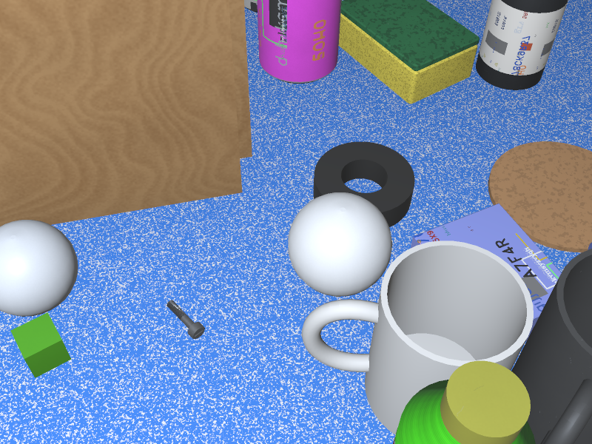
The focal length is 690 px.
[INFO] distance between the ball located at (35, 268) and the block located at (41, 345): 0.04 m
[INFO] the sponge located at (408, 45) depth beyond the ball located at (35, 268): 0.15 m
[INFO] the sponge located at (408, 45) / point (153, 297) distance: 0.28 m
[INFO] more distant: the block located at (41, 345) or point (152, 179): Point (152, 179)
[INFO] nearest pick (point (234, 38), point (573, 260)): Point (573, 260)
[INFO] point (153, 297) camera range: 0.43 m
